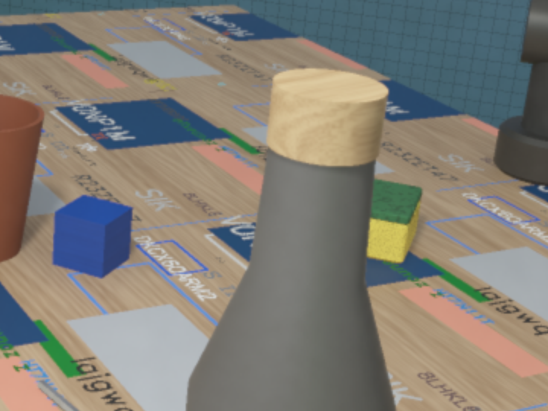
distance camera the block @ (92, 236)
Around 73.4 cm.
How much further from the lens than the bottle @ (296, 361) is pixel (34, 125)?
Around 38.2 cm.
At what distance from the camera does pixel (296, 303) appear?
Around 33.7 cm.
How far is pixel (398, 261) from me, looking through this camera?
Around 80.6 cm.
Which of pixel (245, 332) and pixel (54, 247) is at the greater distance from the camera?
Pixel (54, 247).
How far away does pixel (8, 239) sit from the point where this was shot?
Around 74.2 cm.
